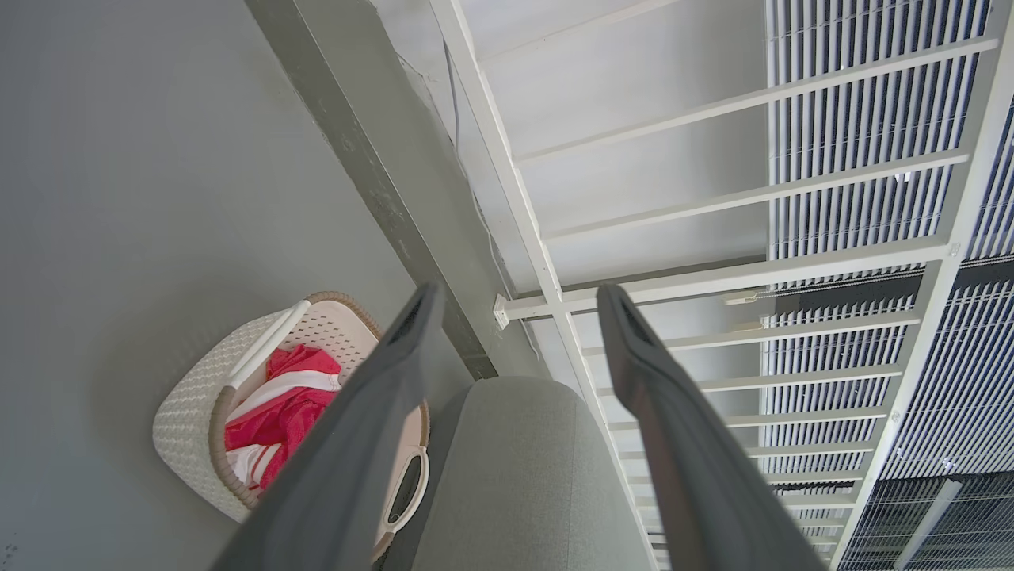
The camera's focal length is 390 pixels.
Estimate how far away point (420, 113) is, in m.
0.838
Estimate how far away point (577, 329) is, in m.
1.242
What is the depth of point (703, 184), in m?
0.982
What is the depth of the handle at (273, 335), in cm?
35.2
